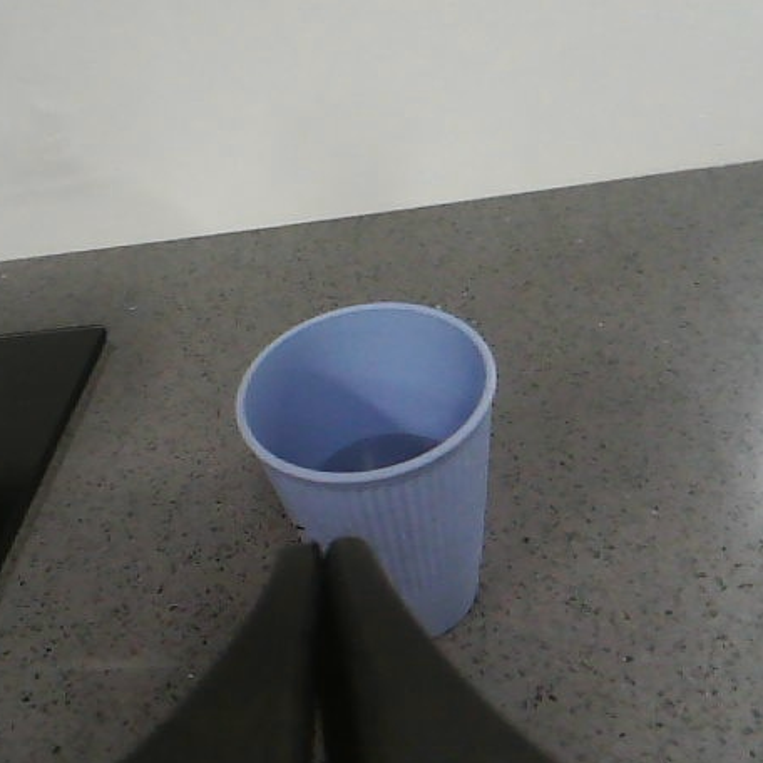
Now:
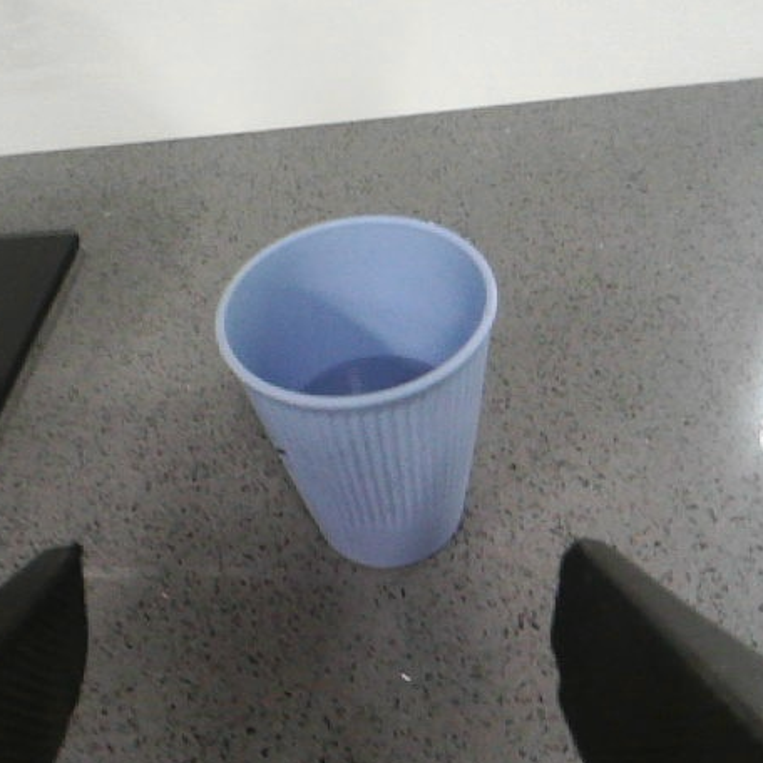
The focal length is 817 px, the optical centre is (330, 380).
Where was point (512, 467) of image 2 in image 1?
[525, 540]
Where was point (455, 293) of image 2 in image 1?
[459, 374]
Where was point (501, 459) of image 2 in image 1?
[513, 532]
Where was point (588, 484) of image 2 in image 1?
[599, 555]
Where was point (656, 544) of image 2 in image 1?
[667, 613]
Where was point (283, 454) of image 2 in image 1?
[302, 531]
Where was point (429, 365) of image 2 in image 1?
[435, 441]
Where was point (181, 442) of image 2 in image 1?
[204, 523]
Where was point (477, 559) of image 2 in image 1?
[494, 632]
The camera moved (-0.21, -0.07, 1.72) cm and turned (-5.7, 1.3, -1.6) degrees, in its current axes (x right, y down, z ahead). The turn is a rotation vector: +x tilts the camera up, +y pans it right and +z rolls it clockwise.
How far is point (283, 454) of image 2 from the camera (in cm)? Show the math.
Same point in image 1: (302, 531)
Lens distortion: small
With the camera's turn undone = (302, 531) rotated by (5.7, -1.3, 1.6) degrees = (281, 447)
Shift in y = 447 - 454 = -7 px, too small to triangulate
Depth ≈ 25.4 cm
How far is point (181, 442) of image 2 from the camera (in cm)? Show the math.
Same point in image 1: (204, 523)
Lens distortion: small
With the camera's turn undone = (204, 523) rotated by (5.7, -1.3, 1.6) degrees = (184, 437)
Shift in y = 437 - 442 = -5 px, too small to triangulate
Depth ≈ 35.6 cm
